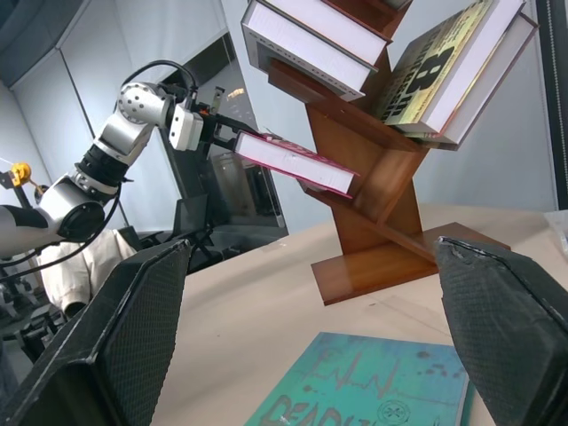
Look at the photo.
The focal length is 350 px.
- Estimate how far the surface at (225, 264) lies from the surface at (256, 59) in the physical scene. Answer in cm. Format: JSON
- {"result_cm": 50.9}
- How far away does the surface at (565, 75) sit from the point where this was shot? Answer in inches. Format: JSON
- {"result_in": 28.6}
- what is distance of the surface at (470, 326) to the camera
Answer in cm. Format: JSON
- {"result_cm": 8.1}
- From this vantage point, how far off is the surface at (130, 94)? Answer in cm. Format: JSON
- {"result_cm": 46.1}
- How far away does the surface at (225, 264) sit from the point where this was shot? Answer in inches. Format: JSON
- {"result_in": 33.4}
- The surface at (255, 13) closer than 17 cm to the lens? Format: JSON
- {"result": false}
